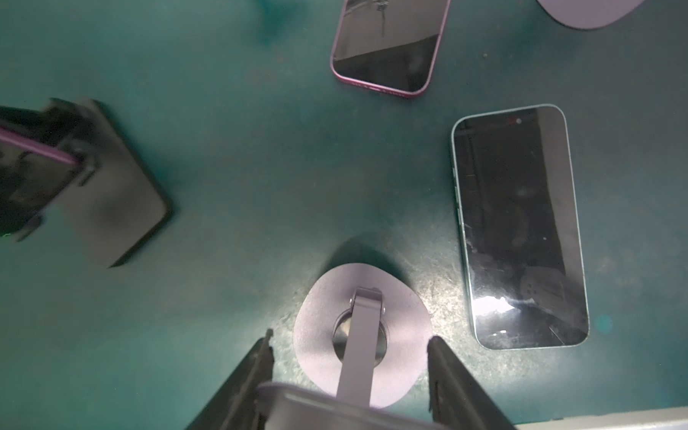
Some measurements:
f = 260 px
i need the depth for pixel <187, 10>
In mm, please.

203

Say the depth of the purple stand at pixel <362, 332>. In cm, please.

13.4

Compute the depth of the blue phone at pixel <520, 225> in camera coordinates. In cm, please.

16.7

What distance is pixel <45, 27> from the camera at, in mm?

220

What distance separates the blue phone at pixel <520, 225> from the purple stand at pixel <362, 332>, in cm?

12.2

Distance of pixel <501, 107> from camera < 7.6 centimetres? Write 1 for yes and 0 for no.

0

